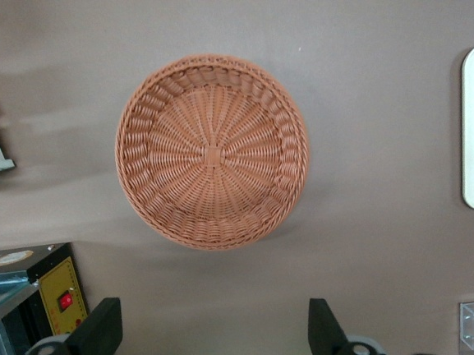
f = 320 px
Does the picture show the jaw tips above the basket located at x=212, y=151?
no
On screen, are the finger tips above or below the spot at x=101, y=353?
above
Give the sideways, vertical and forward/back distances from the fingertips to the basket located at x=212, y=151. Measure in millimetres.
33 millimetres left, 73 millimetres up, 370 millimetres forward
